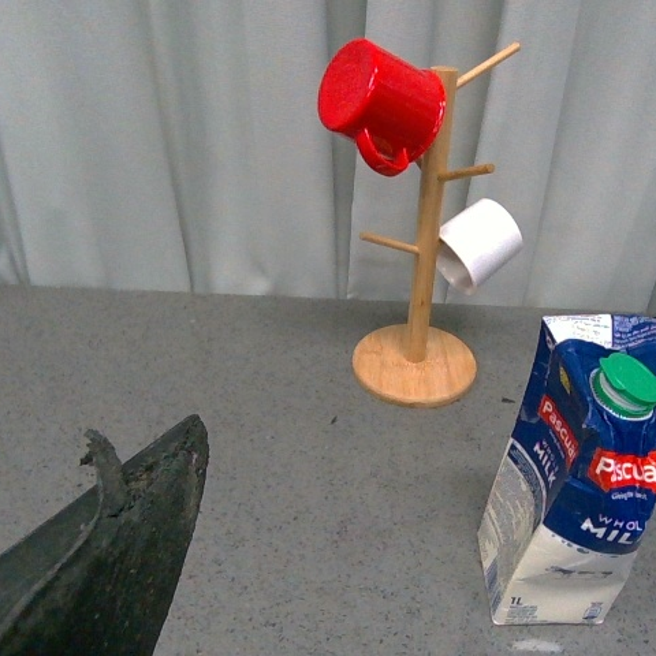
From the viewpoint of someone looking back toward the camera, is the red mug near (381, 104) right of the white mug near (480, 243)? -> Yes
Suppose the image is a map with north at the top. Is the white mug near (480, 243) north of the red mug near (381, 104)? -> No
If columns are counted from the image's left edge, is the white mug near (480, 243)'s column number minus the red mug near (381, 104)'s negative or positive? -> Positive
